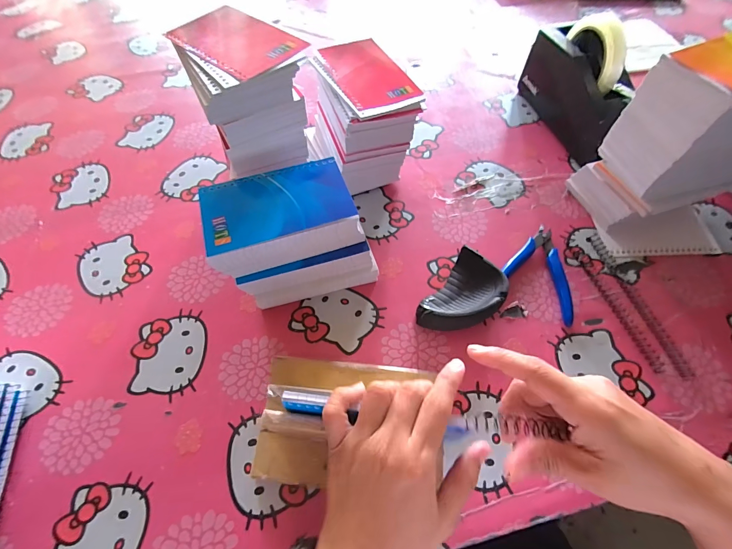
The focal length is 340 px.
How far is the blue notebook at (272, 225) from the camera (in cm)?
32.4
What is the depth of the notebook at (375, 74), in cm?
39.2
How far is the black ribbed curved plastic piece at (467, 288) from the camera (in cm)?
35.6
